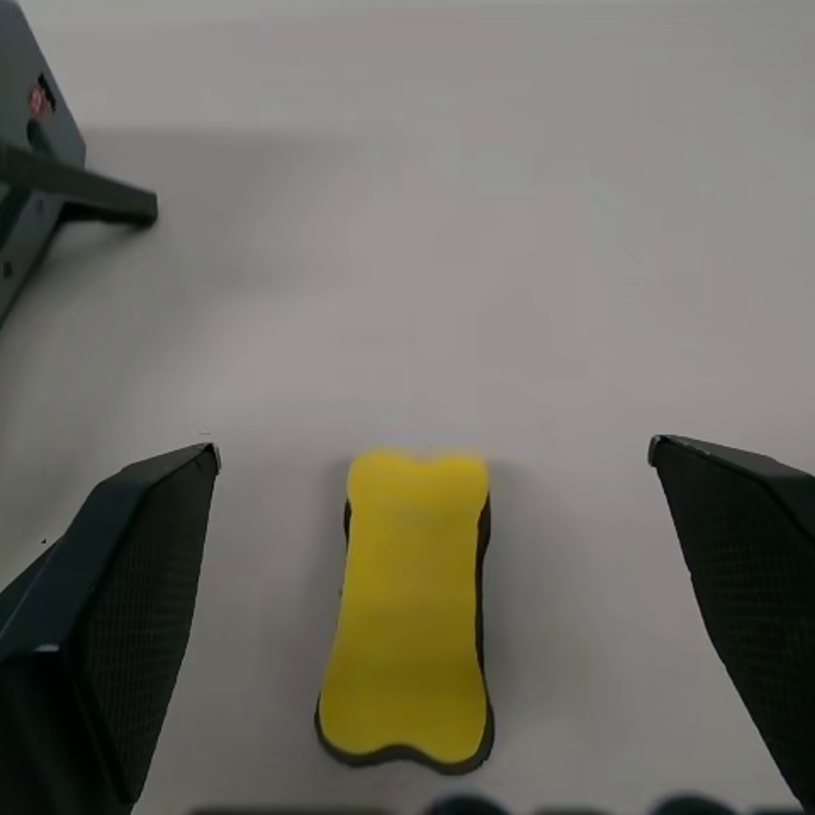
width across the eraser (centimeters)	3.1
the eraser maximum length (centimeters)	6.6
